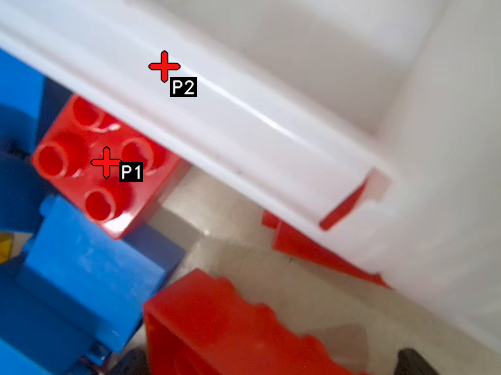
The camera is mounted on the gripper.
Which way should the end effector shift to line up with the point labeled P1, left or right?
left
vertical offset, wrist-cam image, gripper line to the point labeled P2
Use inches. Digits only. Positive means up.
+3.1
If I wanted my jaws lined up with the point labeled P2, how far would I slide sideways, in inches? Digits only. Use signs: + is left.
+0.7
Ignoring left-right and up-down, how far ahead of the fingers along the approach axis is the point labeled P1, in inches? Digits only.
0.9
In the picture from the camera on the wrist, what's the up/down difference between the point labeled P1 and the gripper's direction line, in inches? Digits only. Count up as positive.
+2.0
